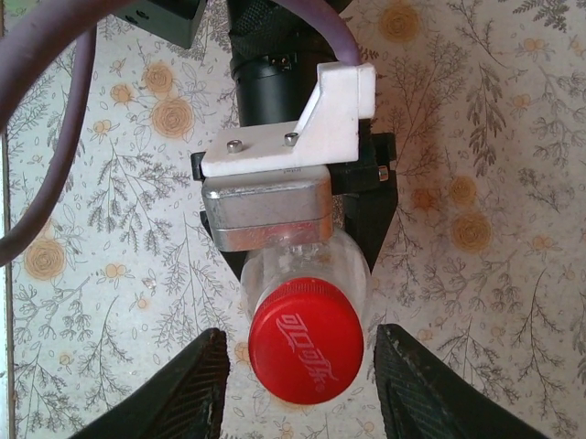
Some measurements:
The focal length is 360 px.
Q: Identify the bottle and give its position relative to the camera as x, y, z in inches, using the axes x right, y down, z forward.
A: [0.1, 0.7, 3.6]
